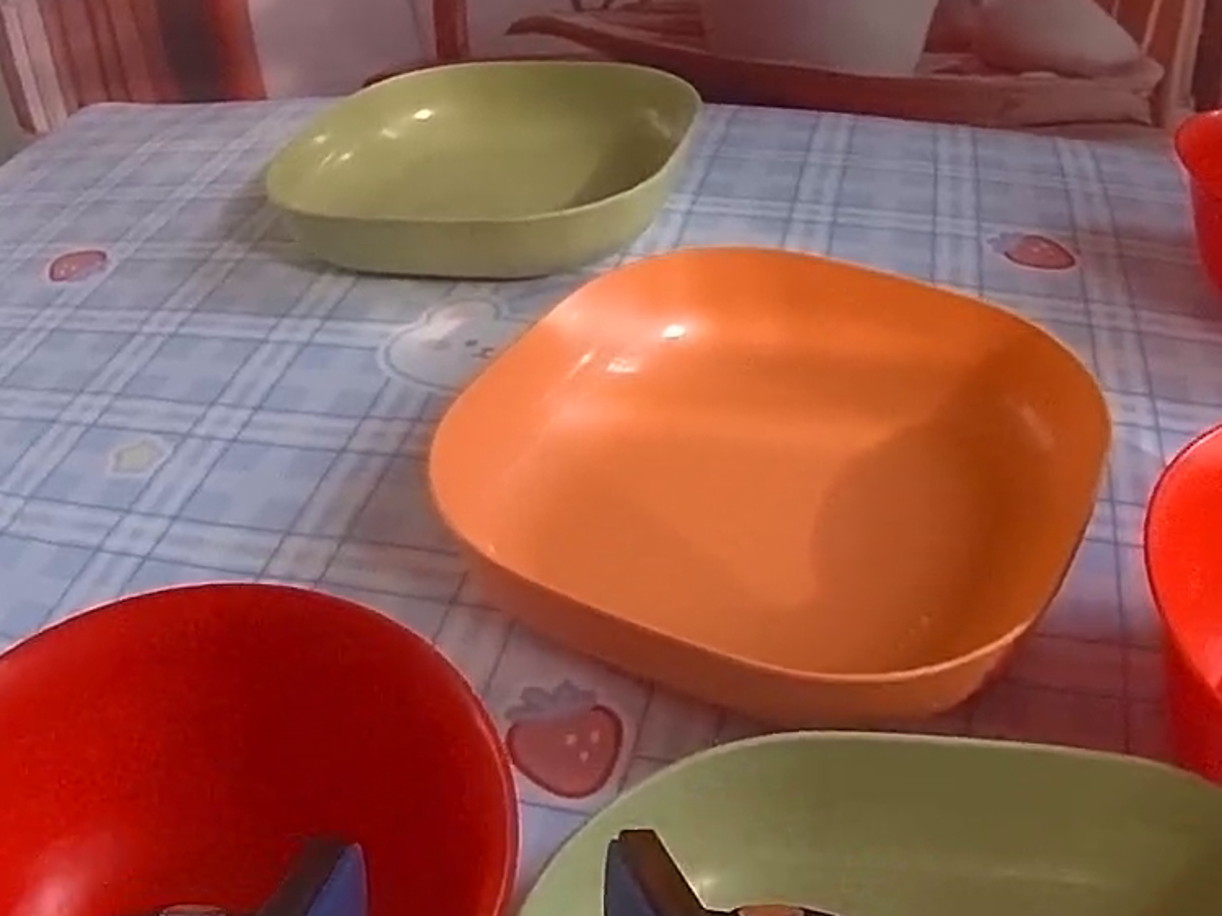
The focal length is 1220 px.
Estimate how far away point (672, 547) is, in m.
0.287
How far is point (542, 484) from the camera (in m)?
0.298
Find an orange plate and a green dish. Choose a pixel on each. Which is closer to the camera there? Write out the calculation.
Orange plate: at (768, 484), depth: about 30.2 cm
Green dish: at (471, 168), depth: about 45.9 cm
Depths: 30.2 < 45.9
Closer: orange plate
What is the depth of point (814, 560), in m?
0.280
